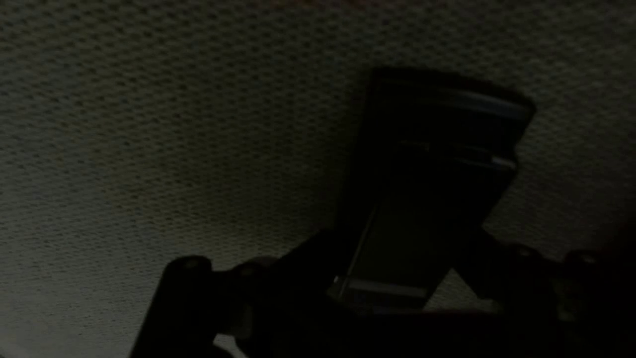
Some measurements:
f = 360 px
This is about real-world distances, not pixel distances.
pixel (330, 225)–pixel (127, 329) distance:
0.144 m.
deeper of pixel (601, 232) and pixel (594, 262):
Pixel (601, 232).
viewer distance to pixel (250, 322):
0.113 m.
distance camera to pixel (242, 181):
0.135 m.
